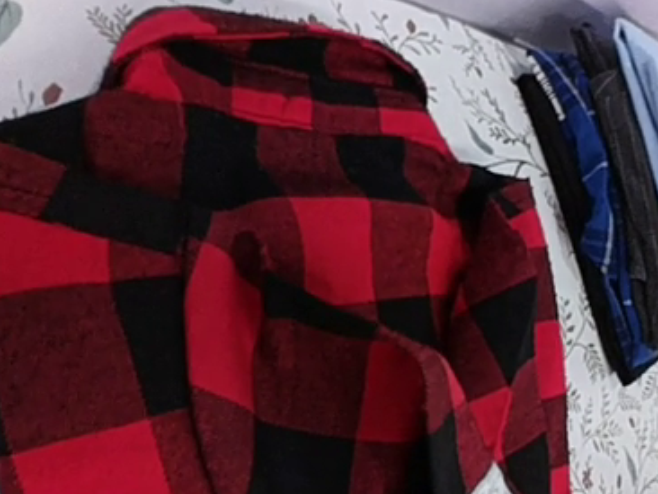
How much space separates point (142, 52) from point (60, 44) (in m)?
0.035

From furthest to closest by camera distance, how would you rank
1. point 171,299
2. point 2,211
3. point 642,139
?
1. point 642,139
2. point 171,299
3. point 2,211

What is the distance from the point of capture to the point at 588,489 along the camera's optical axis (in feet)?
1.058

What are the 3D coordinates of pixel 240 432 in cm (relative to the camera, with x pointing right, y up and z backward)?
(-2.6, -5.3, -16.9)

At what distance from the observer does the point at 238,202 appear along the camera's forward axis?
0.204 metres

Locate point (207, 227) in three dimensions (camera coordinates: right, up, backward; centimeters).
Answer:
(-3.6, 0.6, -17.9)

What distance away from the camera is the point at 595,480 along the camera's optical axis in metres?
0.330

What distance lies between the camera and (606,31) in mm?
471

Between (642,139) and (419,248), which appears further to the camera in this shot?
(642,139)

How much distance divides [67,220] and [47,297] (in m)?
0.022

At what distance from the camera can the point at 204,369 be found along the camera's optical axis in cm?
16.7

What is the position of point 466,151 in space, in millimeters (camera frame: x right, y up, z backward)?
(76, 54, -332)

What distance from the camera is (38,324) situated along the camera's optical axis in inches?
5.78

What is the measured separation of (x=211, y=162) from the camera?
0.202 metres

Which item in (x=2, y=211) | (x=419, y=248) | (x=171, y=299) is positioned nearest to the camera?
(x=2, y=211)

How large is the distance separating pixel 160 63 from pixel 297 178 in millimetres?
67

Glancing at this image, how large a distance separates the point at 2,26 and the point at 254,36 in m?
0.090

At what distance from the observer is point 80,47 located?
0.197 meters

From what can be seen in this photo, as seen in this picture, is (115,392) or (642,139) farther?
(642,139)

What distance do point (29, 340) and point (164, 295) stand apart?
0.041 meters

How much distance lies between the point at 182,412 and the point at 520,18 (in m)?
0.381

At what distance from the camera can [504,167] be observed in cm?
35.5

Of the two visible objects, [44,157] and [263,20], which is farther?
[263,20]
